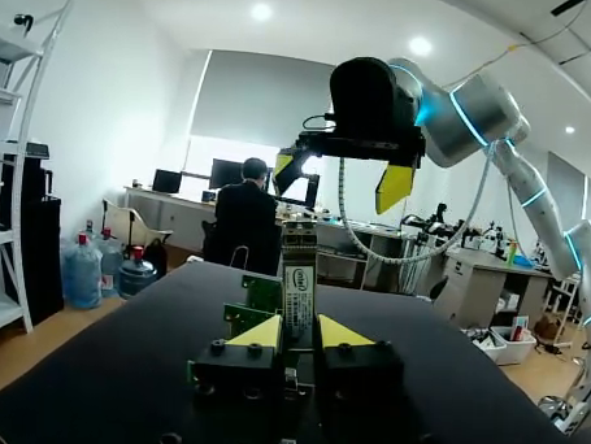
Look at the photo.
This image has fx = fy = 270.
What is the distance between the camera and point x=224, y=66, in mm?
About 2951 millimeters
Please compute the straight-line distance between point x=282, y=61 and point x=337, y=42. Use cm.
About 82 centimeters
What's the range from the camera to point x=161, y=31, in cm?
About 219 centimeters
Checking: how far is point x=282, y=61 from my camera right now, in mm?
About 2907 millimeters
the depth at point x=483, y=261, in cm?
About 182 centimeters
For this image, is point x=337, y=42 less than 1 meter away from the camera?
No
